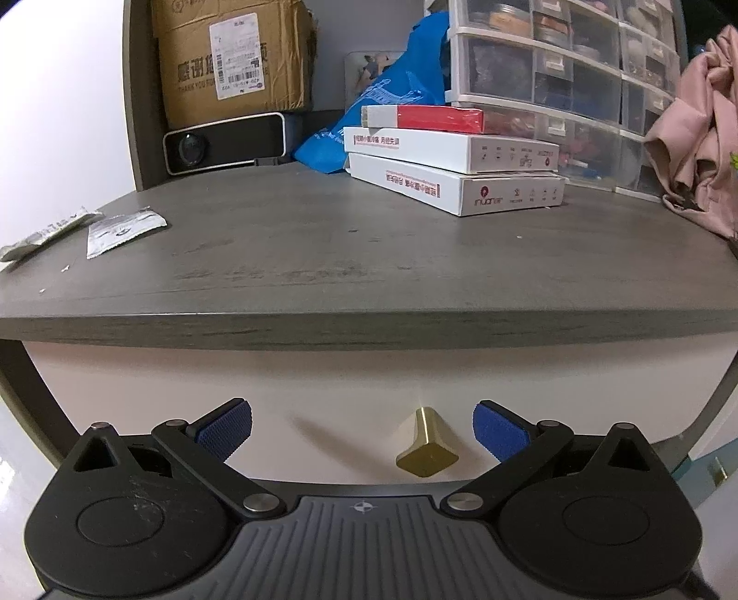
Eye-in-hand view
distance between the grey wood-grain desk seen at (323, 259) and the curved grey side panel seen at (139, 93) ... 46.7 cm.
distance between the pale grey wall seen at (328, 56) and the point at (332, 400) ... 61.0 cm.
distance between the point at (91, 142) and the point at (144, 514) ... 93.0 cm.
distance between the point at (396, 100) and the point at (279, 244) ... 38.8 cm.
